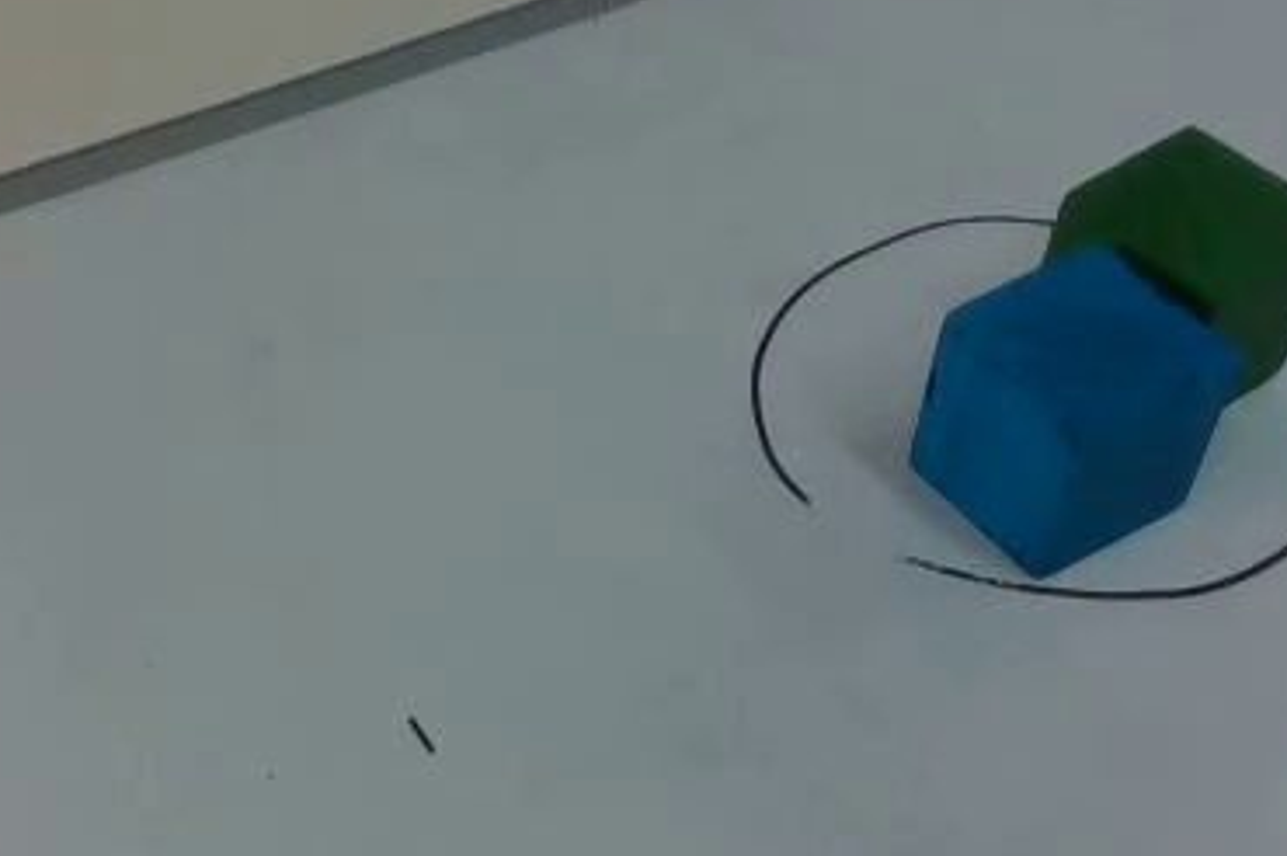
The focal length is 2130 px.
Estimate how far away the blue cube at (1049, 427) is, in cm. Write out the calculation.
Actual size ~ 6.6 cm
Opposite edges: (970, 516), (1168, 296)
Size in the image = sqrt((1168 - 970)**2 + (516 - 296)**2) = 296 px
Depth = focal length * actual size / size in the image = 2130 * 6.6 / 296 = 47.5 cm
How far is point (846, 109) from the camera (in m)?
0.64
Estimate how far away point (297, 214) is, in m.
0.60
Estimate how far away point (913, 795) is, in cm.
47.2
